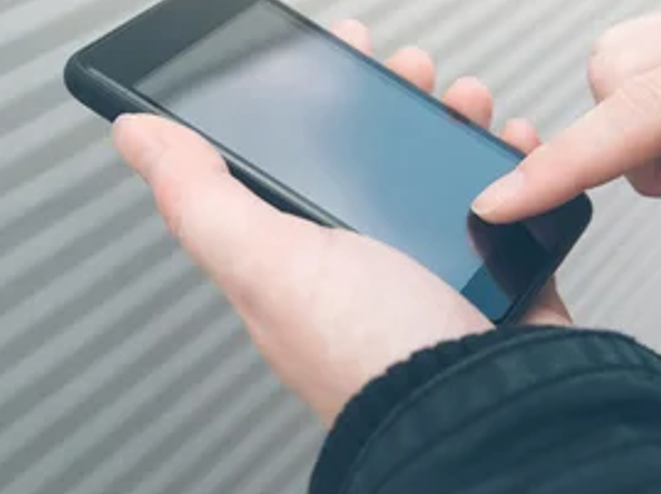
the black smartphone @ column 328, row 133 z distance from camera = 15in.
